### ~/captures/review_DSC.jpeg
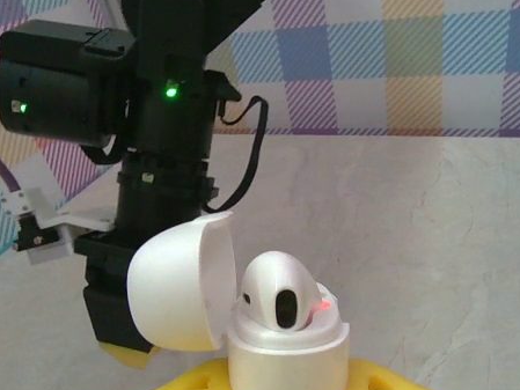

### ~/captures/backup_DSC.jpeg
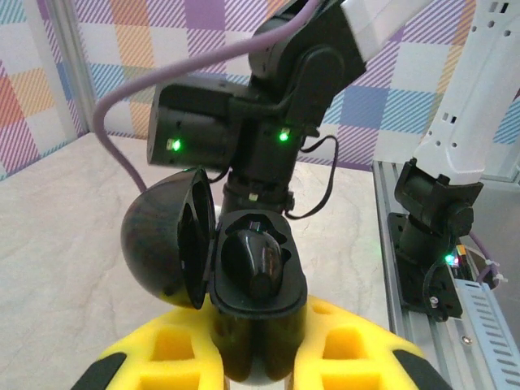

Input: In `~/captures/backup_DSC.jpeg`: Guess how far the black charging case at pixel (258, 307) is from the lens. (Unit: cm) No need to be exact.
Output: 6
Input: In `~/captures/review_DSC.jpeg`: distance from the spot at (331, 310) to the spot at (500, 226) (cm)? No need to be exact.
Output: 48
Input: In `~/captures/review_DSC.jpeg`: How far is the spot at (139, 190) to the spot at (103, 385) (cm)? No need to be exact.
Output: 22
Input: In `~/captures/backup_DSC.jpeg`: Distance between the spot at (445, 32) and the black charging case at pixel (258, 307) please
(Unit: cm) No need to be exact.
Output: 70
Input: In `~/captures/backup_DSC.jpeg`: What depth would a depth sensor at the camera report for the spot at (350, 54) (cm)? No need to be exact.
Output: 23
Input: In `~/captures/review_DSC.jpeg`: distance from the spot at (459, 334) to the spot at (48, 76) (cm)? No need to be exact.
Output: 36
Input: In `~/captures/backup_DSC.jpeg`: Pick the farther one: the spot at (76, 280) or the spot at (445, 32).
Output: spot at (445, 32)
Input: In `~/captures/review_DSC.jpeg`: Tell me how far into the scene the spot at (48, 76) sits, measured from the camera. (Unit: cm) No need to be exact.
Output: 27
